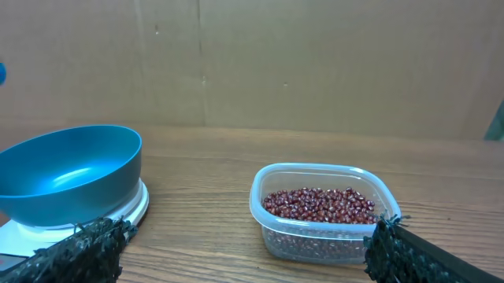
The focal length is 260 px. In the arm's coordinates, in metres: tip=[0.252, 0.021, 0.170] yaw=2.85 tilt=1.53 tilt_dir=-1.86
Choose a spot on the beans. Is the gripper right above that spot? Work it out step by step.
Beans: at (320, 202)
Spot straight below the gripper: below the picture
Offset right in the picture ≈ 0.089 m
Offset up in the picture ≈ 0.184 m
Picture right, in the arm's axes = (cos(yaw), sin(yaw)) = (cos(2.85), sin(2.85)) = (-0.958, 0.287)
Picture up, in the arm's axes = (-sin(yaw), cos(yaw)) = (-0.287, -0.958)
Move = offset right * picture right + offset up * picture up = 0.089 * (-0.958, 0.287) + 0.184 * (-0.287, -0.958) = (-0.138, -0.151) m
Goal = tip + move = (0.252, 0.021) + (-0.138, -0.151) = (0.114, -0.130) m
Length of the move = sqrt((-0.138)^2 + (-0.151)^2) = 0.205 m
Lined up (within 0.02 m)? 0.205 >= 0.02, so no
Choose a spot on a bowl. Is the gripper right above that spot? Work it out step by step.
Bowl: at (71, 170)
Spot straight below the gripper: below the picture
Offset right in the picture ≈ -0.263 m
Offset up in the picture ≈ 0.243 m
Picture right, in the arm's axes = (cos(yaw), sin(yaw)) = (cos(2.85), sin(2.85)) = (-0.958, 0.287)
Picture up, in the arm's axes = (-sin(yaw), cos(yaw)) = (-0.287, -0.958)
Move = offset right * picture right + offset up * picture up = -0.263 * (-0.958, 0.287) + 0.243 * (-0.287, -0.958) = (0.182, -0.308) m
Goal = tip + move = (0.252, 0.021) + (0.182, -0.308) = (0.434, -0.287) m
Length of the move = sqrt(0.182^2 + (-0.308)^2) = 0.358 m
Lined up (within 0.02 m)? 0.358 >= 0.02, so no
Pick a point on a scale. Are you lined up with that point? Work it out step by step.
Scale: at (125, 211)
Spot straight below the gripper: below the picture
Offset right in the picture ≈ -0.155 m
Offset up in the picture ≈ 0.174 m
Picture right, in the arm's axes = (cos(yaw), sin(yaw)) = (cos(2.85), sin(2.85)) = (-0.958, 0.287)
Picture up, in the arm's axes = (-sin(yaw), cos(yaw)) = (-0.287, -0.958)
Move = offset right * picture right + offset up * picture up = -0.155 * (-0.958, 0.287) + 0.174 * (-0.287, -0.958) = (0.099, -0.211) m
Goal = tip + move = (0.252, 0.021) + (0.099, -0.211) = (0.351, -0.190) m
Length of the move = sqrt(0.099^2 + (-0.211)^2) = 0.233 m
Lined up (within 0.02 m)? 0.233 >= 0.02, so no
